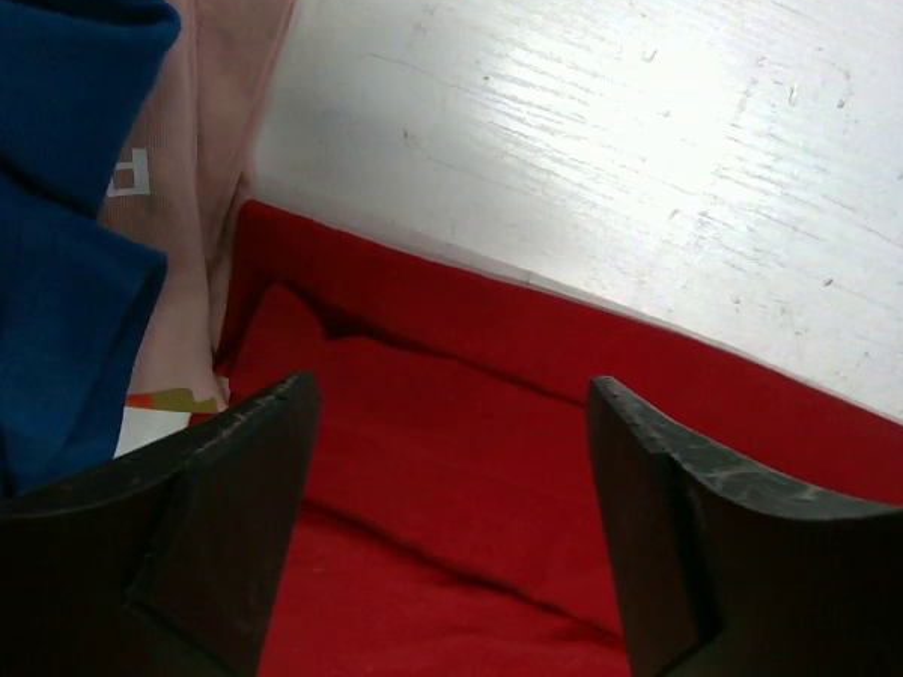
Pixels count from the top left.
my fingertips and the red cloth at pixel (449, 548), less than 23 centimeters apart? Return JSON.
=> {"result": true}
